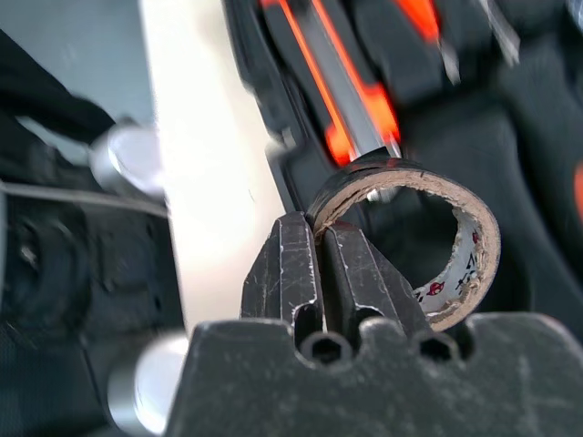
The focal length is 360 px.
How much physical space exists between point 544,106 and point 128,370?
0.331 metres

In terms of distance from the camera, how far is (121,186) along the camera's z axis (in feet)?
1.266

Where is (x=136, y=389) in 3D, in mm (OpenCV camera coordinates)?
(-127, 143, 290)

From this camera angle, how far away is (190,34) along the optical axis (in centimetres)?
21.5

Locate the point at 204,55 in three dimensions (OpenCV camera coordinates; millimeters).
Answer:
(-50, -92, 207)

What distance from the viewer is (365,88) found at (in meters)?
0.137

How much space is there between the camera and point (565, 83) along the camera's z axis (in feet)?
0.366

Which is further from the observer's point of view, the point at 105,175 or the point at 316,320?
the point at 105,175

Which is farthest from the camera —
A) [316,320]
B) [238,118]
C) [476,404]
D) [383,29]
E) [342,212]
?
[238,118]

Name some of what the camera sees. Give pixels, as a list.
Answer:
- small black tape roll (429, 237)

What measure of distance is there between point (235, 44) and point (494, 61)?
102 millimetres

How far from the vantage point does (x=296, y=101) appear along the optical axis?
0.146 meters

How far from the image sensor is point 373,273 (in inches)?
2.70

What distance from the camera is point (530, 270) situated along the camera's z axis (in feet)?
0.353

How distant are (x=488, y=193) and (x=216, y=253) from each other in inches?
4.82

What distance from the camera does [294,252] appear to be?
0.073 metres

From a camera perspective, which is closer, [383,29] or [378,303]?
[378,303]
